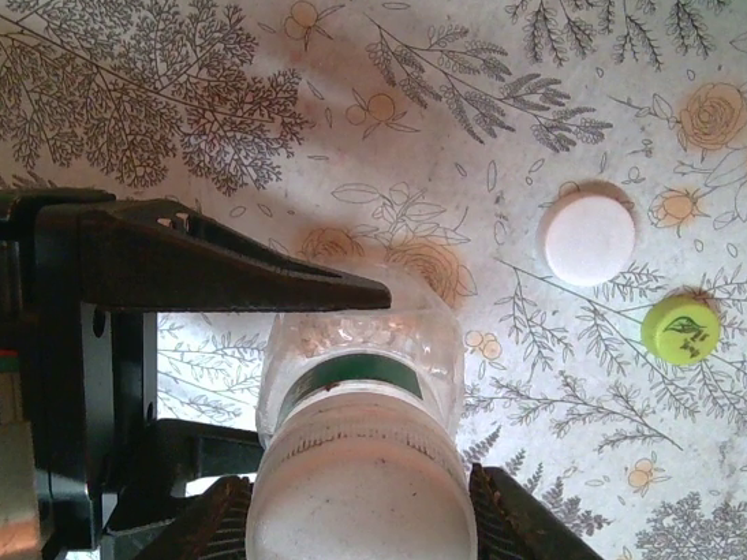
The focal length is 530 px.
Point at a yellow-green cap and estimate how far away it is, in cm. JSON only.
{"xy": [679, 328], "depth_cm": 23.4}
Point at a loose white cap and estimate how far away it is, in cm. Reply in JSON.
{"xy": [589, 235], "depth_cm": 22.4}
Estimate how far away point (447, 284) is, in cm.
24.1
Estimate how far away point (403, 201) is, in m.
0.232
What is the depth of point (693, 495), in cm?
26.9
